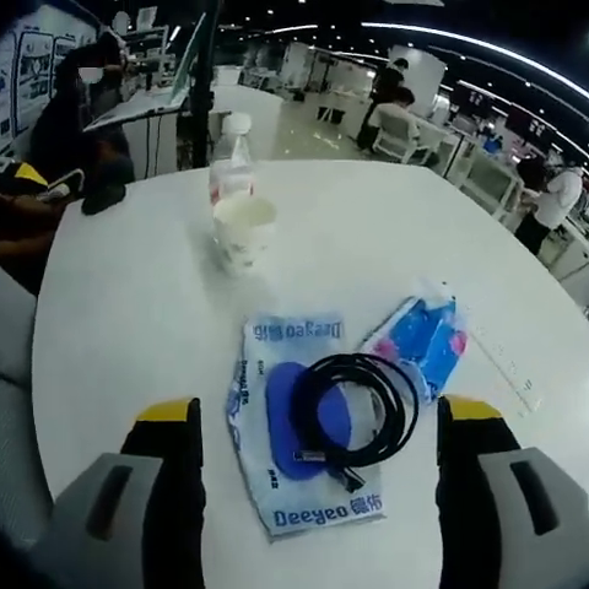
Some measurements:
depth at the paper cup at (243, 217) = 26.9 cm
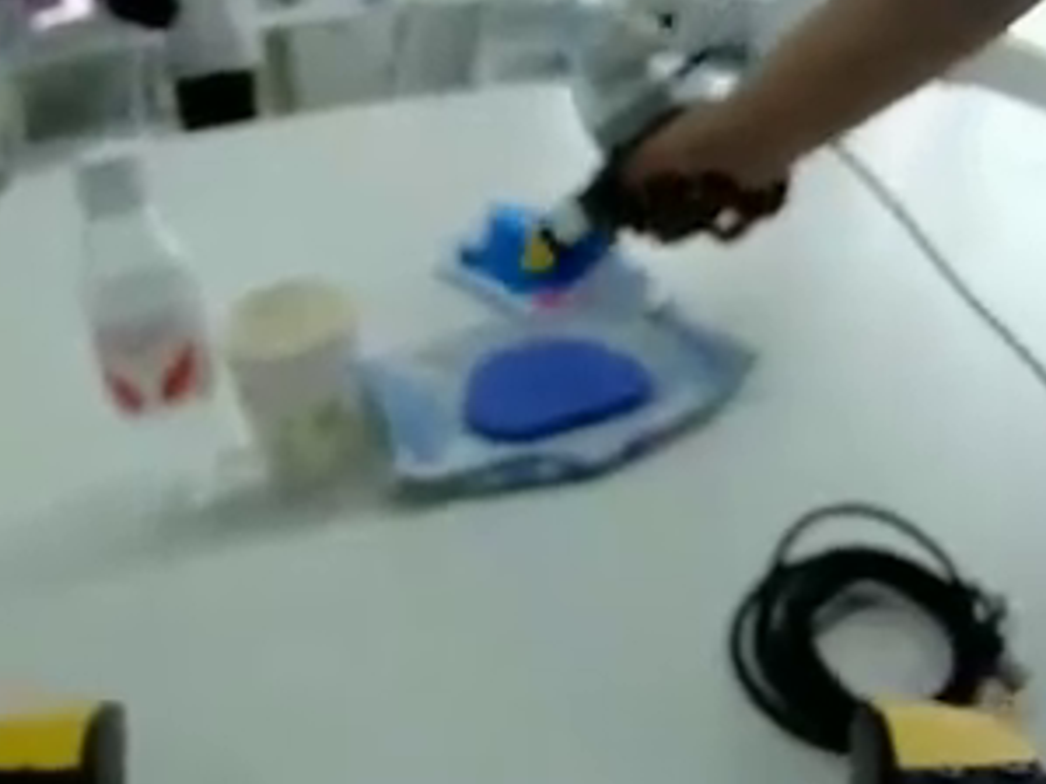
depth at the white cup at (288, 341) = 32.6 cm
